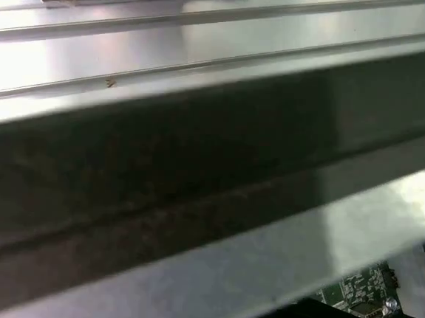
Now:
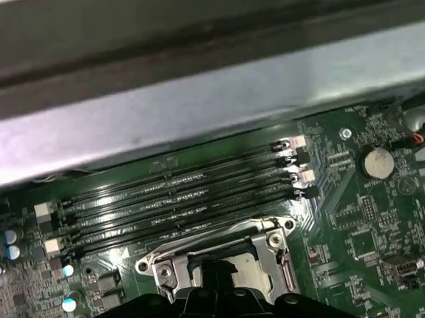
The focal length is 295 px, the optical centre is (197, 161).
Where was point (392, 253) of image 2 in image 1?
[358, 301]
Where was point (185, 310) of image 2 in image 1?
out of view
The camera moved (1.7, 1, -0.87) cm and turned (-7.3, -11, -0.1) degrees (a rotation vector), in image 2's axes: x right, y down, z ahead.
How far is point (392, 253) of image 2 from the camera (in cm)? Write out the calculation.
Same point in image 1: (358, 301)
Lens distortion: small
Corrected for the turn = (358, 301) rotated by (7.3, 11, 0.1) degrees = (429, 273)
Shift in x = 429 - 392 = 37 px
Pixels from centre = 429 - 197 = 232 px
Depth = (focal length * move right - pixels from centre * move ahead) / shift = (295 * 1.7 - 232 * (-0.87)) / 37 = (501.5 - (-201.84)) / 37 = 703.34 / 37 = 19.0 cm
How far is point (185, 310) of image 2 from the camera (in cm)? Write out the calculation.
Same point in image 1: out of view, so can't triangulate
Depth by eye ~ 9.7 cm
